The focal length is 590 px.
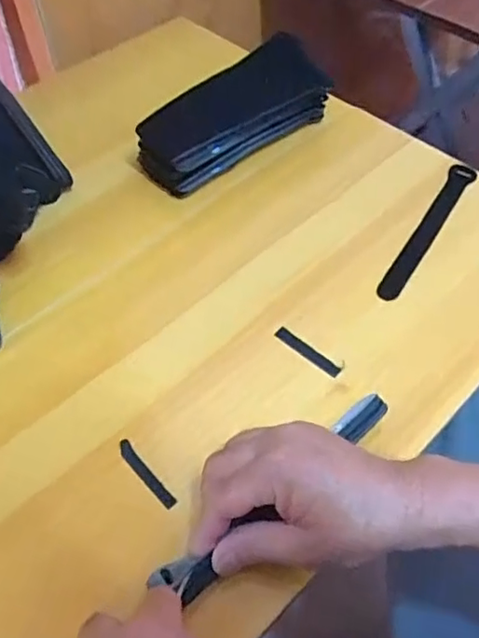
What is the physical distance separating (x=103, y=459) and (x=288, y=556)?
151mm

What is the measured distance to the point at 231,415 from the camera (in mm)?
435

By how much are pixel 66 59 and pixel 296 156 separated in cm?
84.0

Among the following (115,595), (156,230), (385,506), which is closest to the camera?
(385,506)

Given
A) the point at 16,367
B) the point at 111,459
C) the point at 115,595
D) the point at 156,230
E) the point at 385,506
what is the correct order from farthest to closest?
the point at 156,230
the point at 16,367
the point at 111,459
the point at 115,595
the point at 385,506

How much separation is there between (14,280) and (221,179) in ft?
0.714

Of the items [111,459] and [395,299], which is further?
[395,299]

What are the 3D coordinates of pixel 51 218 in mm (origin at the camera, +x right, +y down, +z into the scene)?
(-178, -95, 562)

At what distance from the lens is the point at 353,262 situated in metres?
0.517

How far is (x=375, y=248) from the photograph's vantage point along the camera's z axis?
0.530m

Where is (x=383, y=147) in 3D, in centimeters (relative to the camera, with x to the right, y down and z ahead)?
(15.5, -18.5, 63.2)

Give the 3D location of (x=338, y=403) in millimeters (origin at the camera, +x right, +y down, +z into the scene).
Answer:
(75, 64, 442)

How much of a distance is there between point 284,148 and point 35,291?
30.0 cm

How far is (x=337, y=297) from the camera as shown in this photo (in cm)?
49.4

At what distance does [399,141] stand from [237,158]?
7.10 inches

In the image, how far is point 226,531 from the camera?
0.352 m

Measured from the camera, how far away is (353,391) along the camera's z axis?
445mm

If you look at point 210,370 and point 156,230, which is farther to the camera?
point 156,230

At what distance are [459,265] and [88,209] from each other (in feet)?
1.156

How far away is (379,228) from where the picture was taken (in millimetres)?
546

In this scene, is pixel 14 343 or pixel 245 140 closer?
pixel 14 343

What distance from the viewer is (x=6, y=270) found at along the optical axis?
51.5 cm

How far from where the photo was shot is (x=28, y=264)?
52.3 cm
